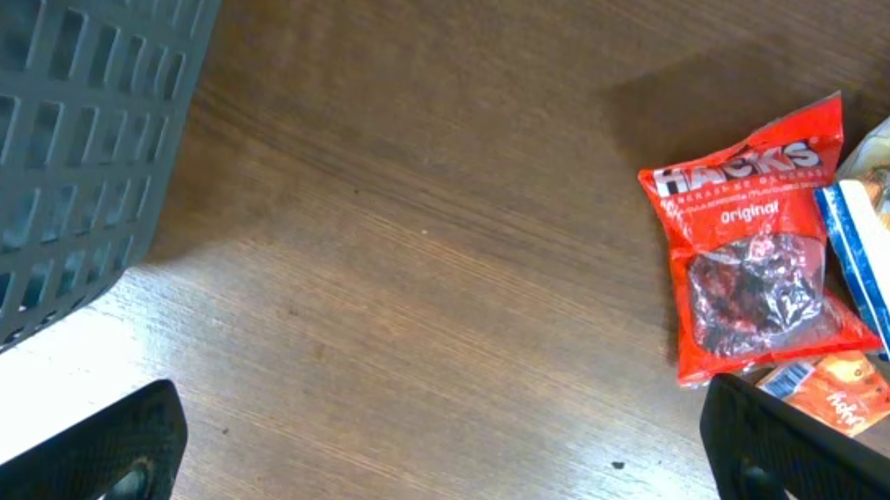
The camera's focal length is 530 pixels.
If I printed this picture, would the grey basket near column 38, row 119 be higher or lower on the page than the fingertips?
higher

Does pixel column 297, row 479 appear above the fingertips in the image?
no

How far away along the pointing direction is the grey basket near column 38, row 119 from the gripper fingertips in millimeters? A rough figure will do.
approx. 130 millimeters

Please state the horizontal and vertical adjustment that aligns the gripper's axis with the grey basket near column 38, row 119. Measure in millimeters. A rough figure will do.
left: 160 millimeters, up: 17 millimeters

